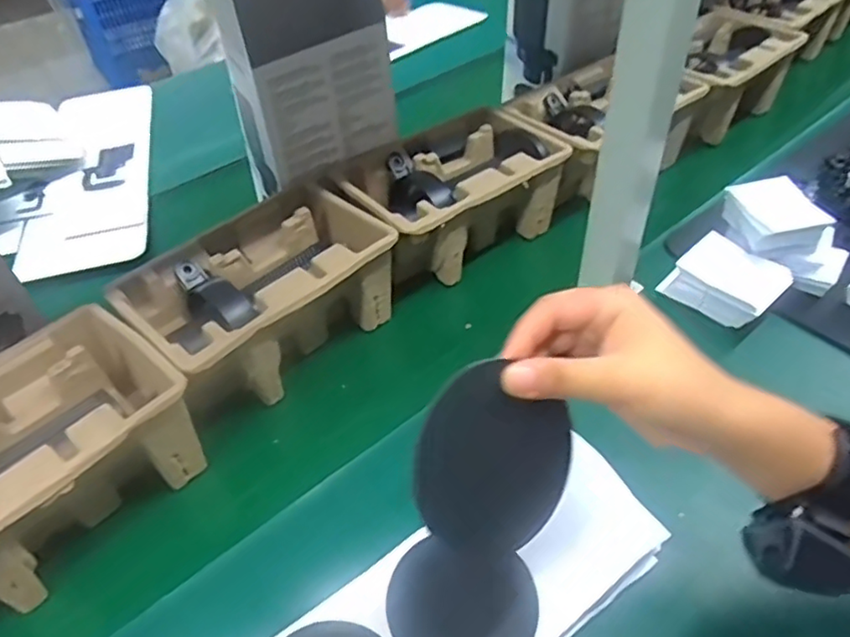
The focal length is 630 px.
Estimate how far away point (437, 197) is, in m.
0.637
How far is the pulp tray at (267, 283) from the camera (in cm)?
58.4
